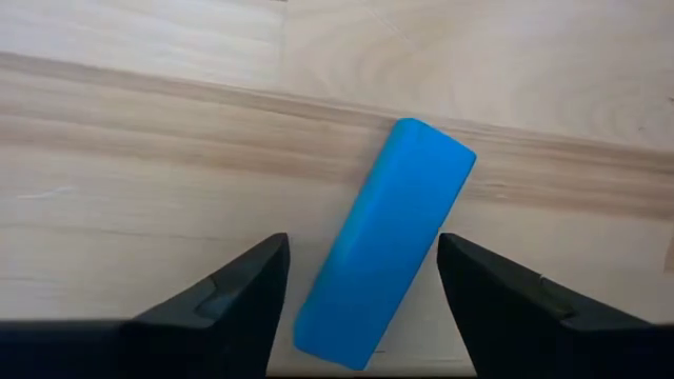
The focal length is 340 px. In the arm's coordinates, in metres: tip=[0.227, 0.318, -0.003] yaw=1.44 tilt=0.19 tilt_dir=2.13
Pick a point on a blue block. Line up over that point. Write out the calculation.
Blue block: pixel (384, 247)
Where the gripper would land: (372, 249)
Gap right in the picture: about 0.002 m
Gap up in the picture: about 0.003 m
Picture right, in the arm's axes = (cos(yaw), sin(yaw)) = (cos(1.44), sin(1.44)) = (0.130, 0.991)
Picture up, in the arm's axes = (-sin(yaw), cos(yaw)) = (-0.991, 0.130)
Move = gap right * picture right + gap up * picture up = 0.002 * (0.130, 0.991) + 0.003 * (-0.991, 0.130) = (-0.003, 0.002) m
New position = tip + move = (0.227, 0.318) + (-0.003, 0.002) = (0.224, 0.320) m
Length of the move = sqrt((-0.003)^2 + 0.002^2) = 0.004 m
Lined up before the move (within 0.02 m)? 0.004 < 0.02, so yes
